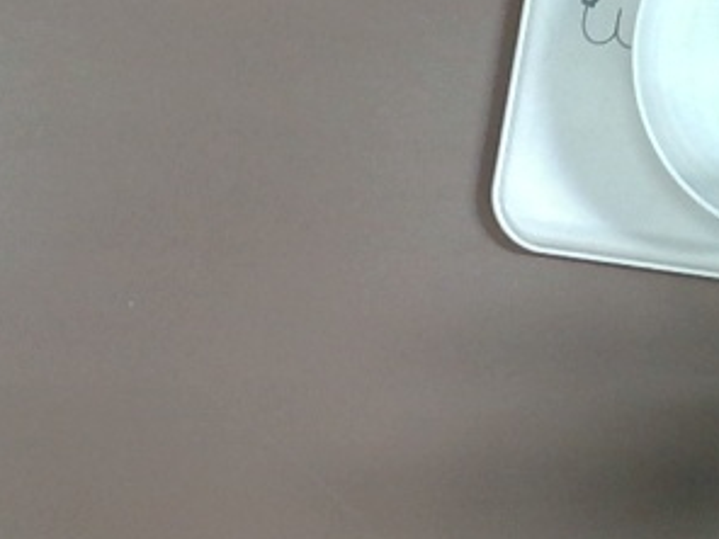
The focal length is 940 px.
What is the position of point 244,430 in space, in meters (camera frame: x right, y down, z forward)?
(-0.068, 0.096, 0.550)

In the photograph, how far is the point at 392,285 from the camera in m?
0.564

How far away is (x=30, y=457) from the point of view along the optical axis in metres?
0.526

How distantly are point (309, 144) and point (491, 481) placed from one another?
23.0 centimetres

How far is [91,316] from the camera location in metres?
0.531

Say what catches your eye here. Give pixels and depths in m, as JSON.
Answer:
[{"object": "tray", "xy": [569, 205], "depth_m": 0.578}]

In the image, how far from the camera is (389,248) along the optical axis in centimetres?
56.3

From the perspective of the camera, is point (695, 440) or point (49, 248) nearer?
point (49, 248)

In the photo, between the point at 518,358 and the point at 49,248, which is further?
the point at 518,358

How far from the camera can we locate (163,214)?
1.763 ft

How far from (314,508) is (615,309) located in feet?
0.707

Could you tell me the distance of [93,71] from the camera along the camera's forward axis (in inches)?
20.77

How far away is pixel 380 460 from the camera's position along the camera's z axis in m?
0.566

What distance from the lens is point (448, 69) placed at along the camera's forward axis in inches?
22.29

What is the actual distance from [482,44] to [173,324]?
0.238 meters

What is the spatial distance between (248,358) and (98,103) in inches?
6.64

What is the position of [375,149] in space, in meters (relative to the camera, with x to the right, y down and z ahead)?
(0.007, -0.068, 0.560)

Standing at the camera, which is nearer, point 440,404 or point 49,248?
point 49,248
